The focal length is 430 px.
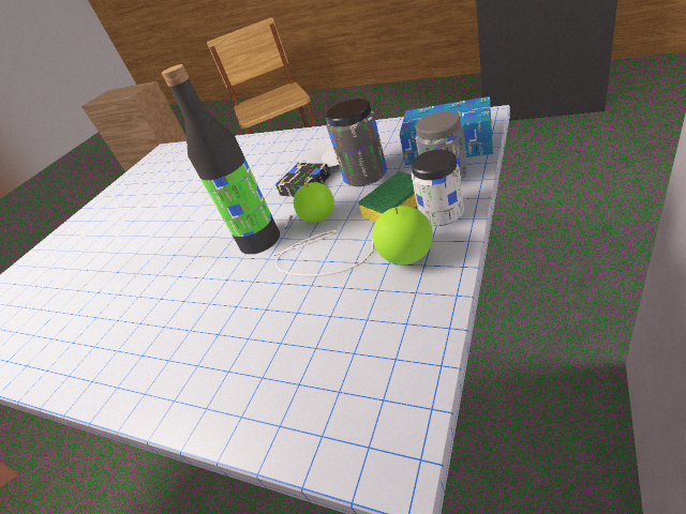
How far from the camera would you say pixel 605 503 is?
3.451ft

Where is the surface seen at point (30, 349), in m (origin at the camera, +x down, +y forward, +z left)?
(0.152, 0.703, 0.511)

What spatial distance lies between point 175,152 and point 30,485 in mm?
1344

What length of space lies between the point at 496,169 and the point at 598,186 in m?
1.500

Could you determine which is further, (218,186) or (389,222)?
(218,186)

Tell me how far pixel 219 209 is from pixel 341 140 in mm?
238

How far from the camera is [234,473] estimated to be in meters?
0.457

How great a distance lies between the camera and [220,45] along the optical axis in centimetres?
255.2

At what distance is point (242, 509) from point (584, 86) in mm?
2548

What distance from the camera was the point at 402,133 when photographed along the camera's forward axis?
0.775 m

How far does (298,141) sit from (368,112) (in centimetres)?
34.6

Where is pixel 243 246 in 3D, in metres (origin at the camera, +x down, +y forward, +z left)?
(-0.017, 0.727, 0.168)

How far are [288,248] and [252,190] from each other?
112 mm

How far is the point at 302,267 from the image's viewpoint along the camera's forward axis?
0.670 meters

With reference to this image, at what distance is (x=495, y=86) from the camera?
247.9 centimetres

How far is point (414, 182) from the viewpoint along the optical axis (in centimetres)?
62.4

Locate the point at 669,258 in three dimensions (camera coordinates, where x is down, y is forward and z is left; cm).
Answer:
(0.3, 87.3, -66.3)

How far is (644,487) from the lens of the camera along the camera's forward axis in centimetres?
101.0

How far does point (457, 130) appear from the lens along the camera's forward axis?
67.0cm

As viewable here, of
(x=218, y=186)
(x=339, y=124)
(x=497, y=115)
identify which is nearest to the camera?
(x=218, y=186)

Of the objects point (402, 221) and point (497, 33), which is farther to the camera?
point (497, 33)

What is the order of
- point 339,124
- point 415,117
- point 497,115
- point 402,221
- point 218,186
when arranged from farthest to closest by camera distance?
1. point 497,115
2. point 415,117
3. point 339,124
4. point 218,186
5. point 402,221
